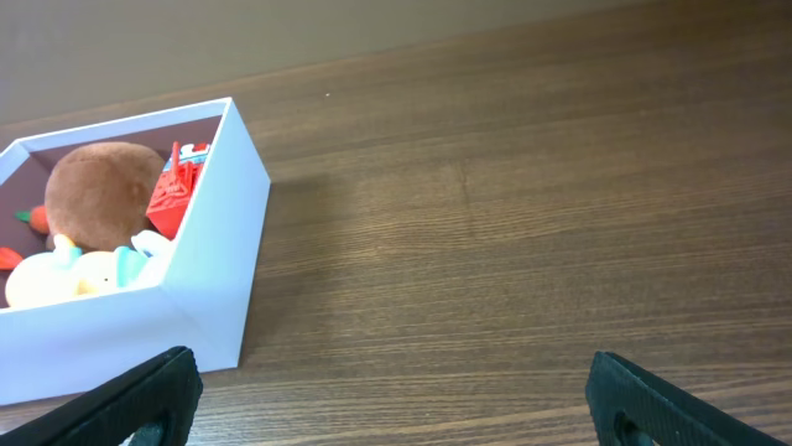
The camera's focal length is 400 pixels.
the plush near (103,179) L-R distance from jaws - Left: 21.2 cm.
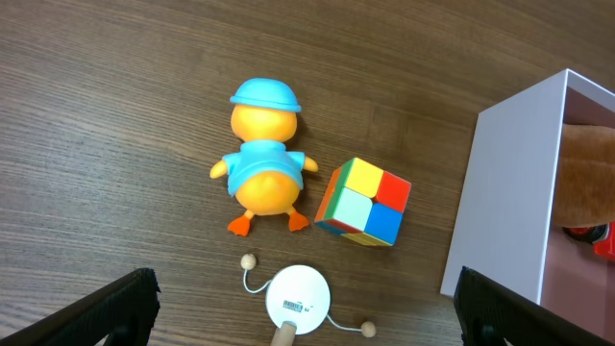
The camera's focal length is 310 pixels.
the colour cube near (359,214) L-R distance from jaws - Right: 3.7 cm.
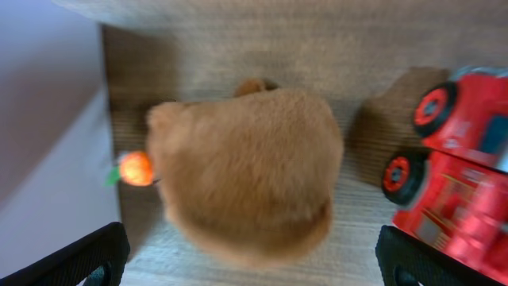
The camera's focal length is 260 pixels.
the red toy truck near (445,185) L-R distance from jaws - Right: 9.5 cm.
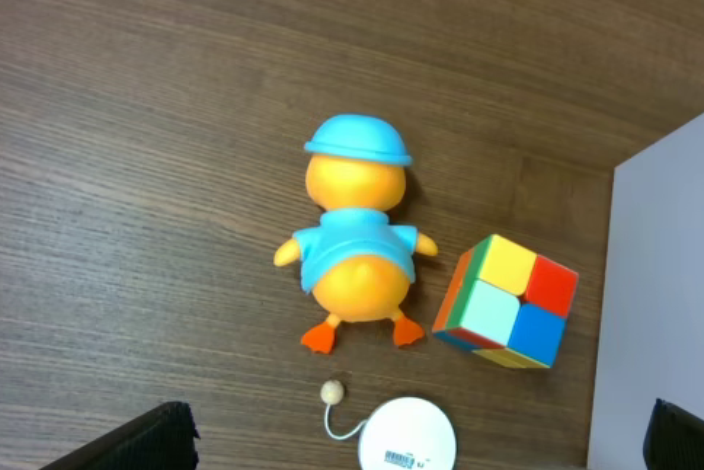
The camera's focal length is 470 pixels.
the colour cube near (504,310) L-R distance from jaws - Right: 3.9 cm.
